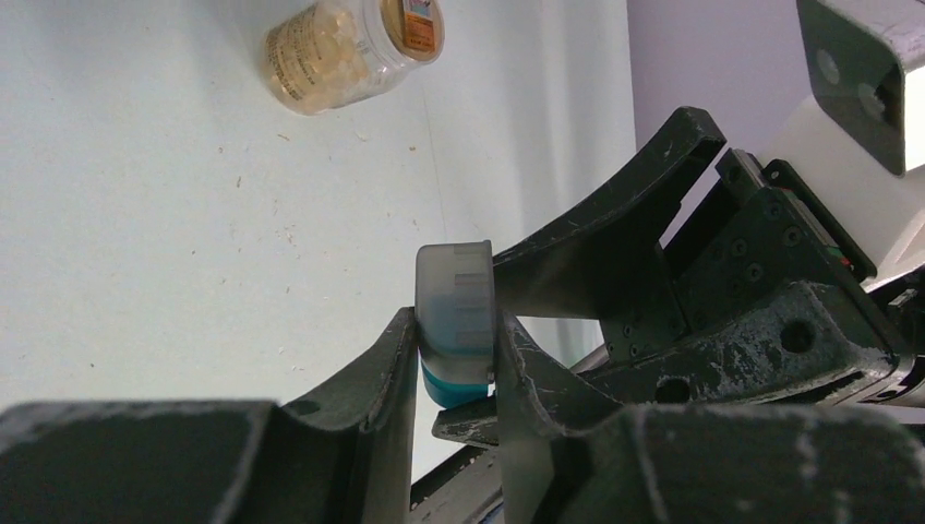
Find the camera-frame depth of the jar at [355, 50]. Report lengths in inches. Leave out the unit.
8.2
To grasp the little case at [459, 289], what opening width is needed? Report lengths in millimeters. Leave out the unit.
21
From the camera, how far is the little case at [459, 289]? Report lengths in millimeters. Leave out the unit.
133
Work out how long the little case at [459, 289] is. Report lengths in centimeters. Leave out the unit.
5.2
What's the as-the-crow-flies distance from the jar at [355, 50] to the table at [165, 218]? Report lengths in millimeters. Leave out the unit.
116
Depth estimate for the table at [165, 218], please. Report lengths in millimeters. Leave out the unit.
214
